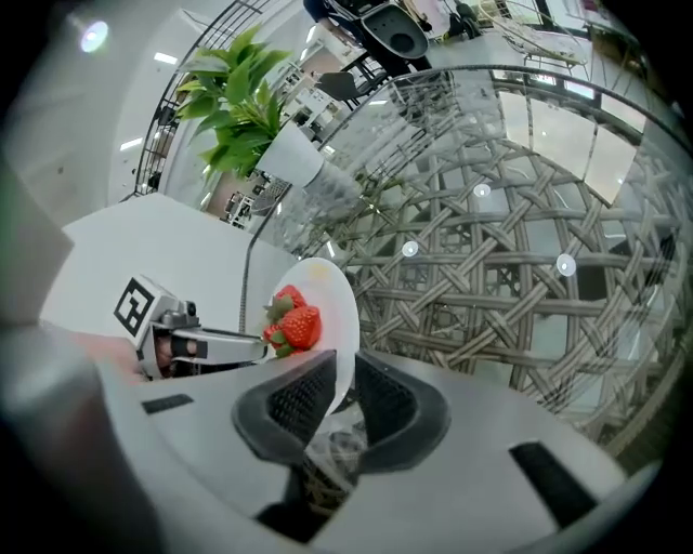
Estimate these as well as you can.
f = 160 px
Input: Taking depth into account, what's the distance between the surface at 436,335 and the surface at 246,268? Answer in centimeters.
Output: Looks like 43.9 cm.
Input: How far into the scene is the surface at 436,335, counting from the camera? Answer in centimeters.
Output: About 9.0 cm.
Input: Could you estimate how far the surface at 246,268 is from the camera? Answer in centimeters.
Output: Close to 38.9 cm.
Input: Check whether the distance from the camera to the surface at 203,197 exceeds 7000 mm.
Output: no
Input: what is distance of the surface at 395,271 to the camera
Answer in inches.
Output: Looks like 4.9 in.
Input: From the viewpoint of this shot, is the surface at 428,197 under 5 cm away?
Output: no
